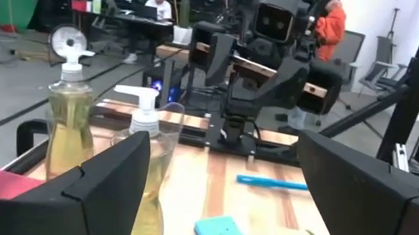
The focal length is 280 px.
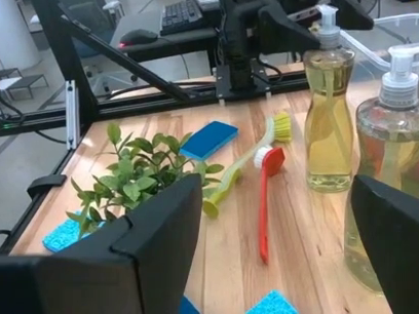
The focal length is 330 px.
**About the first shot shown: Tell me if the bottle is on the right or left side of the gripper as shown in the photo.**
left

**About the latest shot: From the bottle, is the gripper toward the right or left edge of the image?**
left

